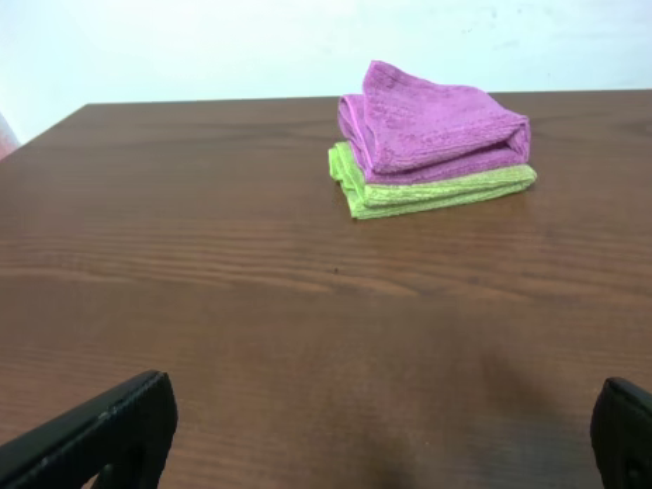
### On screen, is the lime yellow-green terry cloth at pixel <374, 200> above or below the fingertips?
In the photo, the lime yellow-green terry cloth at pixel <374, 200> is above the fingertips.

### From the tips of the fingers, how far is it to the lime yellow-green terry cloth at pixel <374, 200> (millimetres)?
About 281 millimetres.

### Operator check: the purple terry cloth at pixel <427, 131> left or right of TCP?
Looks like right.

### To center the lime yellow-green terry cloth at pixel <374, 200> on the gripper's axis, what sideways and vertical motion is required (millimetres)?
The gripper should go 5 millimetres left and 64 millimetres down.

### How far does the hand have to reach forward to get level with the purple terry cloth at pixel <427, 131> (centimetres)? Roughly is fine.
30 centimetres.

